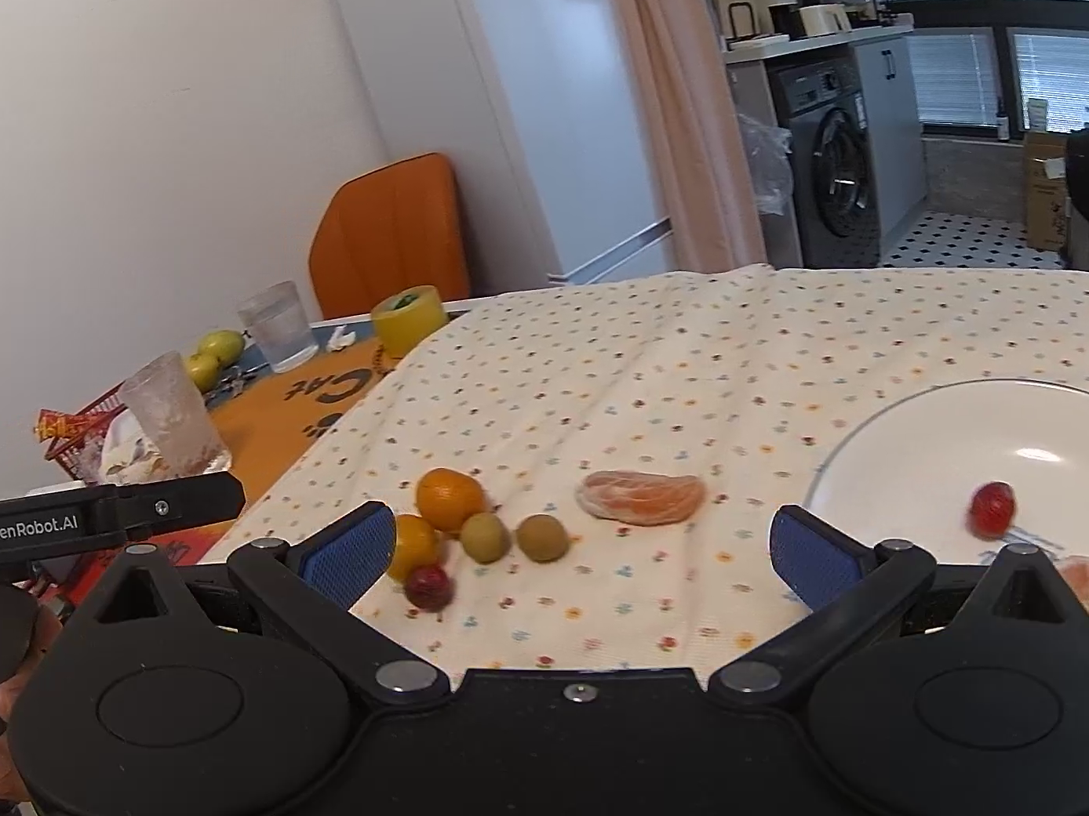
[request] If the peeled pomelo segment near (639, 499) is handed over to where the red grape near (992, 506) sits, which way does it travel in the image, left or right?
[reply] right
[request] From the camera's view, which of the two is not the rightmost: the white refrigerator or the red grape near (992, 506)?
[reply] the white refrigerator
[request] Ranking the objects by how close they appear to the image's bottom edge, closest first, does the white refrigerator rank above the red grape near (992, 506)?
[reply] no
[request] A puck slides from the white plate near (897, 457) horizontally toward the right border of the image. Will it go over the image's central vertical line?
[reply] no
[request] After applying np.flipud to the image, which would appear lower, the white refrigerator or the red grape near (992, 506)?
[reply] the white refrigerator
